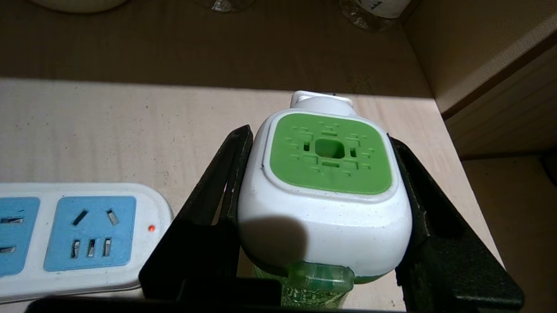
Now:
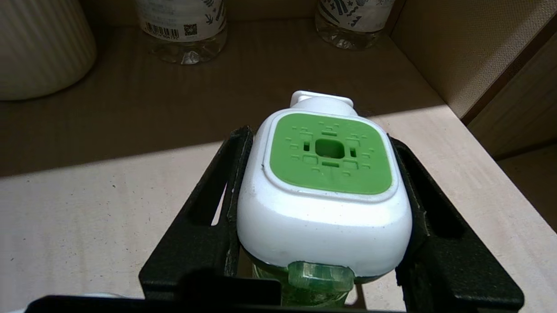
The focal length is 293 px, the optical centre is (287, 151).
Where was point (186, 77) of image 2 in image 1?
[216, 23]
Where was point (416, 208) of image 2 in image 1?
on the gripper
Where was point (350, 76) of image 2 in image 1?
[359, 54]
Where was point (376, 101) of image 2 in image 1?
[375, 83]
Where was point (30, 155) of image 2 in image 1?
[77, 66]
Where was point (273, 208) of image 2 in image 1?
moved
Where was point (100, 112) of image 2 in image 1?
[137, 40]
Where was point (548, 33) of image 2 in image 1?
[526, 59]
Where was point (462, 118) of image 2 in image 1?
[442, 113]
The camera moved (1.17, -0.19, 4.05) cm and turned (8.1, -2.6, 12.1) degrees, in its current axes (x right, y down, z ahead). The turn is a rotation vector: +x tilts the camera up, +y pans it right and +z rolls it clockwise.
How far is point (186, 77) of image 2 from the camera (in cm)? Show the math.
In image 1: (216, 23)
Lens distortion: small
With the camera's turn undone = (216, 23) rotated by (-8.1, 2.6, -12.1) degrees = (213, 86)
Shift in x = 213 - 186 = 27 px
Pixels from centre = 213 - 287 = -74 px
Depth = (focal length * move right - pixels from centre * move ahead) / shift = (293 * 1.17 - (-74) * 4.05) / 27 = (342.81 - (-299.7)) / 27 = 642.51 / 27 = 23.8 cm
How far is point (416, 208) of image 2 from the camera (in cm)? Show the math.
In image 1: it moves with the camera, so can't triangulate
Depth by eye: about 8.3 cm
